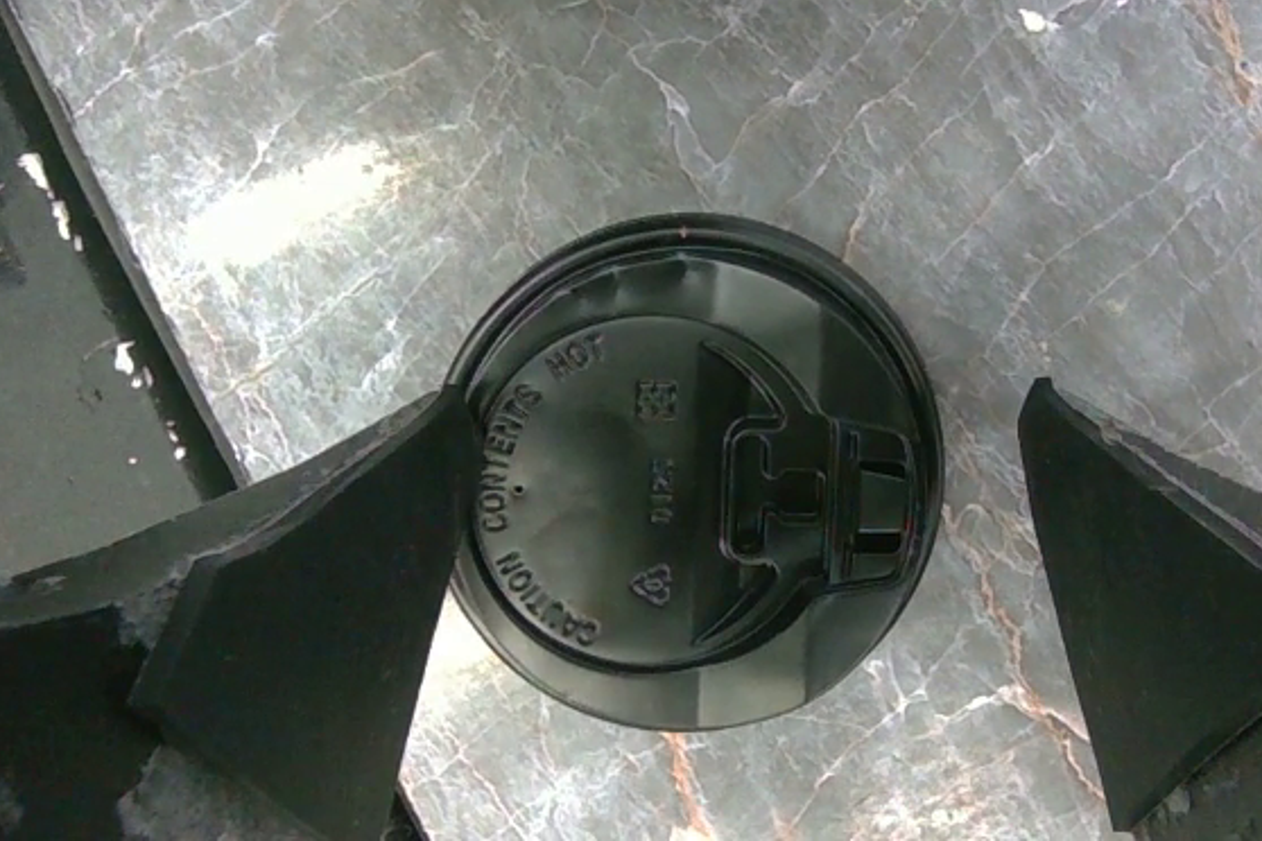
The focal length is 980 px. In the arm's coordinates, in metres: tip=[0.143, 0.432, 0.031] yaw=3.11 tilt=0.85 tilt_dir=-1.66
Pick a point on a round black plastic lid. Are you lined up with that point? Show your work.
Round black plastic lid: pixel (690, 371)
Spot straight below the gripper: (744, 411)
Offset right in the image ≈ -0.008 m
Offset up in the image ≈ 0.006 m
Image right, in the arm's axes = (cos(yaw), sin(yaw)) = (cos(3.11), sin(3.11)) = (-1.000, 0.032)
Image up, in the arm's axes = (-sin(yaw), cos(yaw)) = (-0.032, -1.000)
Move = offset right * image right + offset up * image up = -0.008 * (-1.000, 0.032) + 0.006 * (-0.032, -1.000) = (0.008, -0.006) m
New position = tip + move = (0.143, 0.432) + (0.008, -0.006) = (0.151, 0.426) m
Distance to move = sqrt(0.008^2 + (-0.006)^2) = 0.010 m
Lined up (within 0.02 m)? 0.010 < 0.02, so yes
